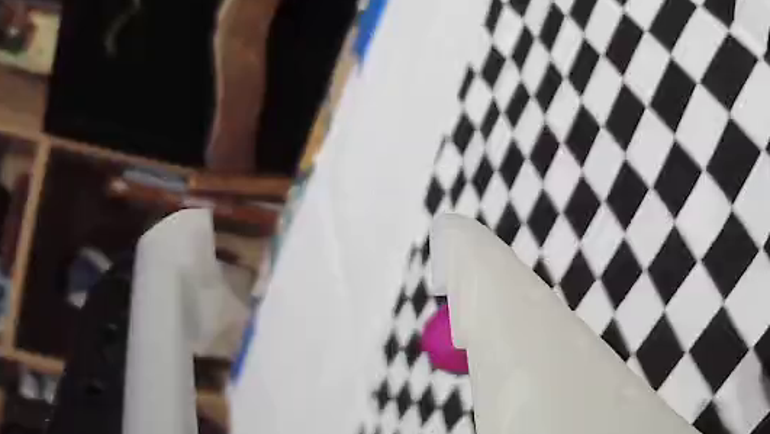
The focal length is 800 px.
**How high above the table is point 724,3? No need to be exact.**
It's 0 cm up.

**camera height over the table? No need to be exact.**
The camera is at 17 cm.

